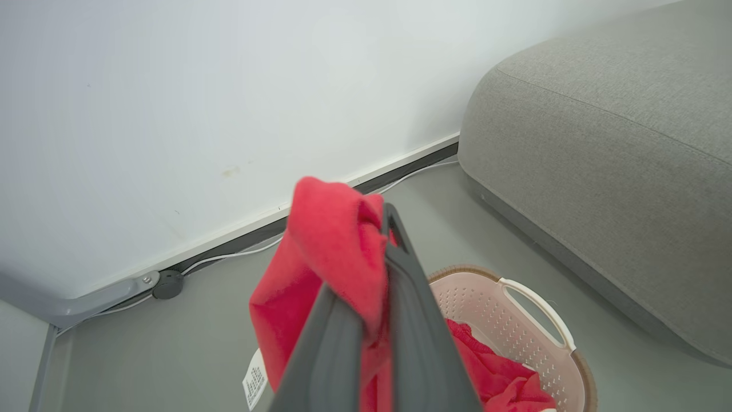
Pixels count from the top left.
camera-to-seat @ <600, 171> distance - 34.2 centimeters
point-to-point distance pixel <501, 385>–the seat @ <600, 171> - 29.5 centimeters
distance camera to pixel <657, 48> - 37.5 centimeters
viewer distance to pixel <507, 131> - 44.7 centimeters
